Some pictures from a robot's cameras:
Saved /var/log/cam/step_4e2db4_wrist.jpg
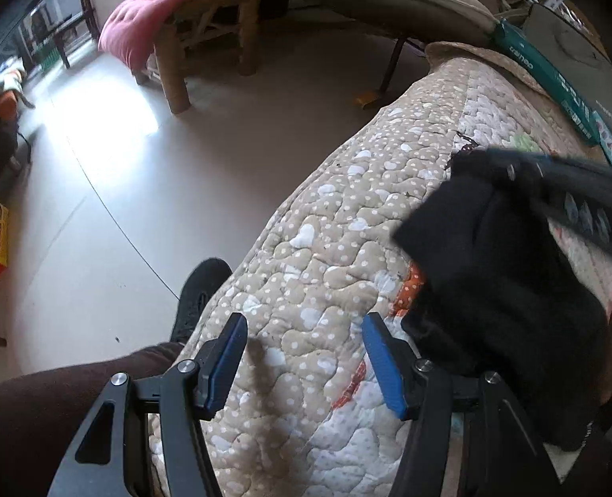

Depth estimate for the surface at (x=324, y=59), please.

68.8 cm

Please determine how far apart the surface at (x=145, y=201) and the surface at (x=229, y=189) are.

20.0 cm

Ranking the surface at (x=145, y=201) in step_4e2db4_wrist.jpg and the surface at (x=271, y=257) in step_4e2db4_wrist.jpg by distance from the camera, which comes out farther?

the surface at (x=145, y=201) in step_4e2db4_wrist.jpg

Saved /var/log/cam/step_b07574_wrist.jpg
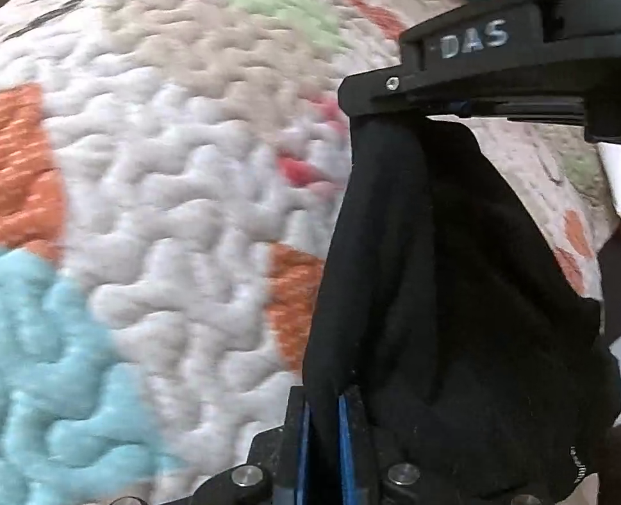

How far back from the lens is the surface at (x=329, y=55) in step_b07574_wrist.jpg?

22.7 cm

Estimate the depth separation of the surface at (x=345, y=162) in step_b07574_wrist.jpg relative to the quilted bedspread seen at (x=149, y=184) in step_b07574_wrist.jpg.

7.1 cm

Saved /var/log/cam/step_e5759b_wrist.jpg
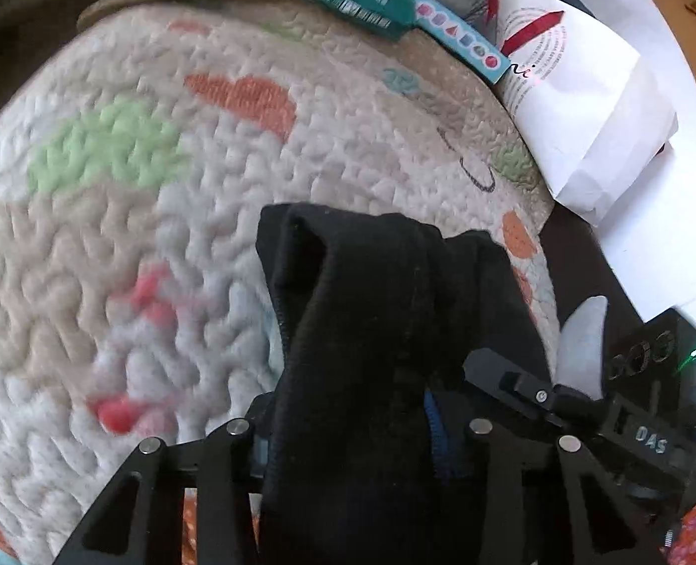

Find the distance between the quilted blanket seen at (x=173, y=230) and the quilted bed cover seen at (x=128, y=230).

2.3 cm

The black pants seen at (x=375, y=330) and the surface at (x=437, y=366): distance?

3.2 cm

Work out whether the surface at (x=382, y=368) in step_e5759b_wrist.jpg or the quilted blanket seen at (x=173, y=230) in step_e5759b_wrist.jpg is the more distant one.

the quilted blanket seen at (x=173, y=230) in step_e5759b_wrist.jpg

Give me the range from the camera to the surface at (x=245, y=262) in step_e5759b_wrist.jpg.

15.1 cm

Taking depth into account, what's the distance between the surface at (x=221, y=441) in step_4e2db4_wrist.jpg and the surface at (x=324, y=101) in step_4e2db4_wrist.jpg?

73.9 cm

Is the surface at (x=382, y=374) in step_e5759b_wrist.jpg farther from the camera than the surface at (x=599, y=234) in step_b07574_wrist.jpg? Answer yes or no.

no

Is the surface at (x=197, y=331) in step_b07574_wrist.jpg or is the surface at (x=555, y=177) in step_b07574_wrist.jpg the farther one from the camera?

the surface at (x=555, y=177) in step_b07574_wrist.jpg

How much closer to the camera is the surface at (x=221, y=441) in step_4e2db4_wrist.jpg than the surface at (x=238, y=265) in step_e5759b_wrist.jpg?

5.6 cm

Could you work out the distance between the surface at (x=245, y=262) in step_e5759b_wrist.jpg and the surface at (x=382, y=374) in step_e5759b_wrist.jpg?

9.2 cm

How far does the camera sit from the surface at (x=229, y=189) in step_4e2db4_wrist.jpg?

48.8 cm

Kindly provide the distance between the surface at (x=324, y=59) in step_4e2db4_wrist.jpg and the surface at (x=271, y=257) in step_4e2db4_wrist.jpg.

87.5 cm

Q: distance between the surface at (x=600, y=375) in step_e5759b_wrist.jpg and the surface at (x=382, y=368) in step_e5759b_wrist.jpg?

40.6 cm

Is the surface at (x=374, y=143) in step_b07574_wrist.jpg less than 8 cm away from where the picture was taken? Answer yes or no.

no

